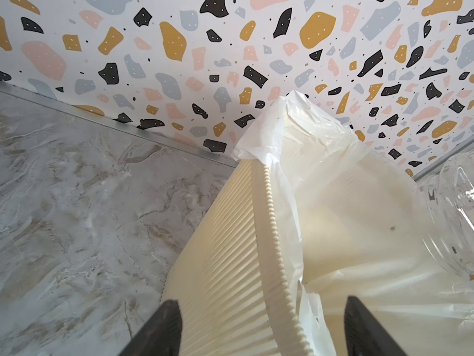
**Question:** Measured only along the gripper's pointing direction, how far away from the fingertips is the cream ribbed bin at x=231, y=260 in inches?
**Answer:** 2.9 inches.

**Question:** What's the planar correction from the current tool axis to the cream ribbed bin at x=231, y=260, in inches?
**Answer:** Left: 0.9 inches / down: 2.0 inches.

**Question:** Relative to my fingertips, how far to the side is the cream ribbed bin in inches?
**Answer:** Left: 0.9 inches.

